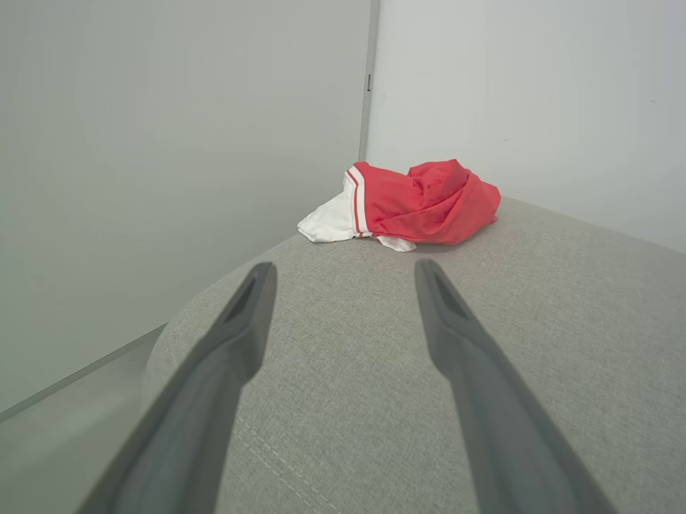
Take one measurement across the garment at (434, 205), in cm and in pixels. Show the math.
Actual size ~ 22.6 cm
Opposite edges: (318, 208), (499, 204)
Apparent size = sqrt((499 - 318)**2 + (208 - 204)**2) = 181 px
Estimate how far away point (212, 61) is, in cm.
50.6
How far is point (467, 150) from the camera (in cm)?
77.1
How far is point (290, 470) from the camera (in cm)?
21.1
